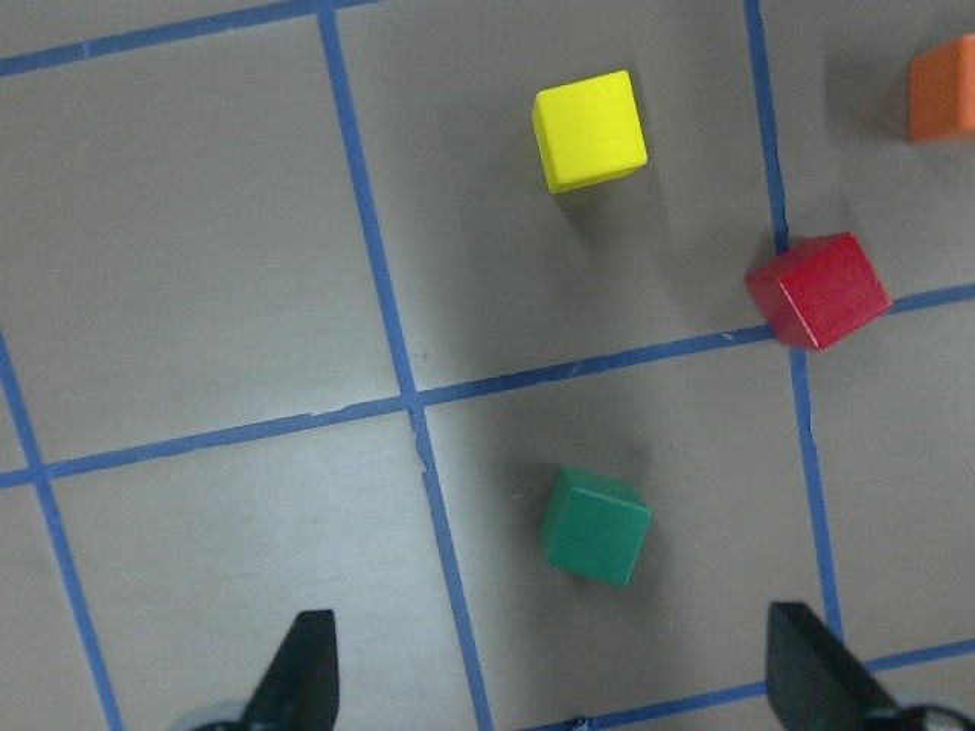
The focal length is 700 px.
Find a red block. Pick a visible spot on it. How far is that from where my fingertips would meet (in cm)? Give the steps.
Where the fingertips would meet: pixel (546, 620), depth ≈ 16.0 cm
Red block: pixel (820, 290), depth ≈ 38.3 cm
Ahead = object depth - fingertip depth = 38.3 - 16.0 = 22.3 cm
Right of the fingertips ≈ 16.5 cm
Down from the fingertips ≈ -9.9 cm
Straight-line distance = sqrt(ahead^2 + right^2 + down^2) = sqrt(22.3^2 + 16.5^2 + (-9.9)^2) = 29.5 cm
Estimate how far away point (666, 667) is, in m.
0.467
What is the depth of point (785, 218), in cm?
42.8
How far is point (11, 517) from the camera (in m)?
0.445
